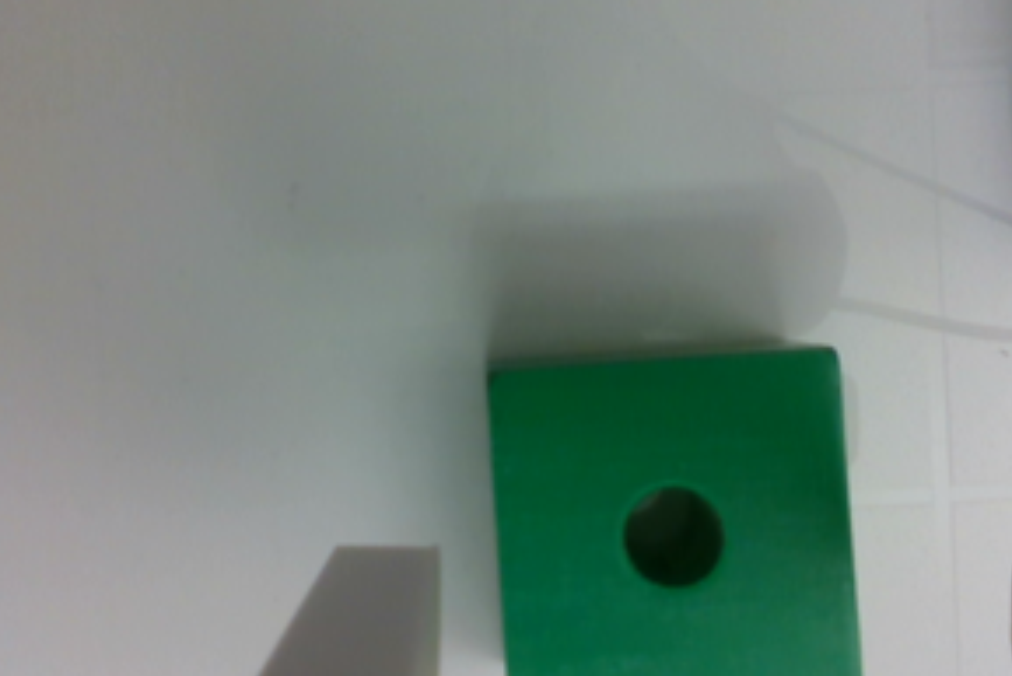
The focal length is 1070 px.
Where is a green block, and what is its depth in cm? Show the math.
Position in the image: (670, 492)
Edge pixels: (502, 546), (848, 523)
Size in the image = sqrt((848 - 502)**2 + (546 - 523)**2) = 347 px
Physical size ~ 5.8 cm
Depth = focal length * physical size / size in the image = 1070 * 5.8 / 347 = 17.9 cm
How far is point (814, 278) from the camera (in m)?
0.210
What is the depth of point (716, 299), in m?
0.210
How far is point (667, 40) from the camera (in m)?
0.210
